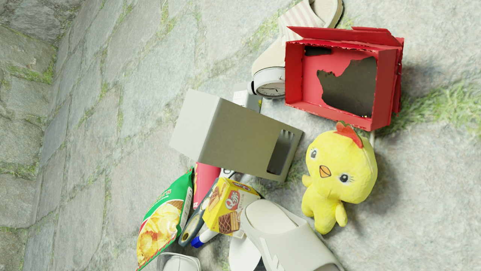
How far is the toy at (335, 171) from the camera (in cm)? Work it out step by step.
Edge pixels: (339, 121), (340, 226)
Real span ≈ 17.8 cm
Apparent span = √((340 - 339)² + (226 - 121)²) = 105 px
Focal length ≈ 340 px
Depth = focal length × real span / apparent span = 340 × 17.8 / 105 = 57.6 cm
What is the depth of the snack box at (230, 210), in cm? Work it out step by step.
Edge pixels: (241, 183), (220, 233)
Real span ≈ 11.9 cm
Apparent span = √((241 - 220)² + (233 - 183)²) = 54 px
Depth = focal length × real span / apparent span = 340 × 11.9 / 54 = 74.9 cm
